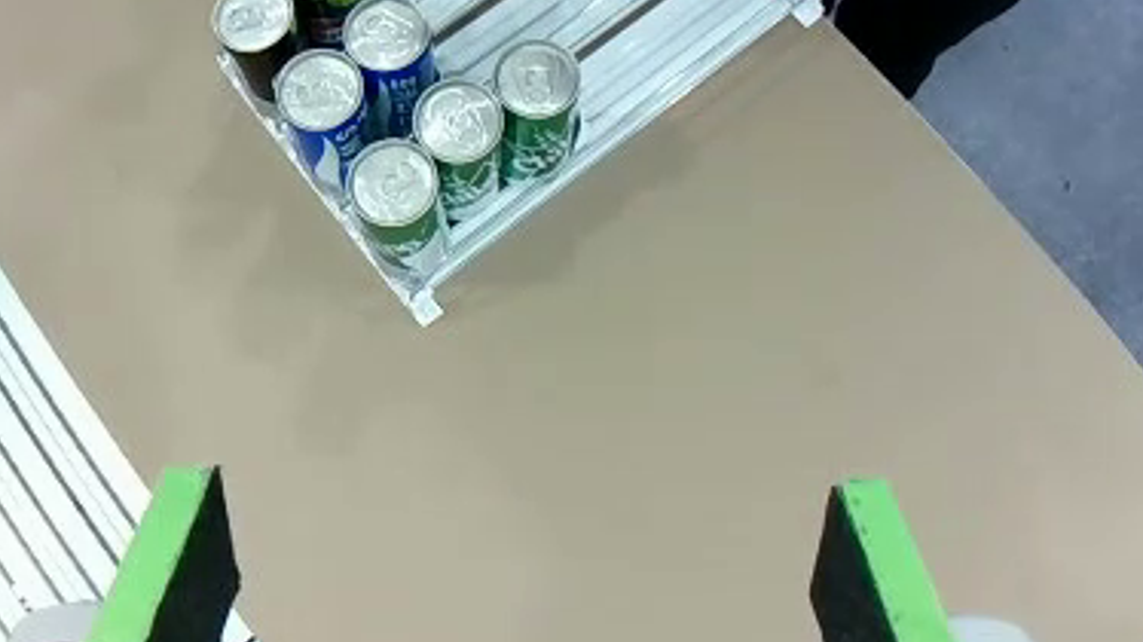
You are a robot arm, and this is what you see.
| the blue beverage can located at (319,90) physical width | 5 cm |
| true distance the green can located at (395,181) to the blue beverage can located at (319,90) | 7 cm |
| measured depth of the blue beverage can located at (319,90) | 63 cm |
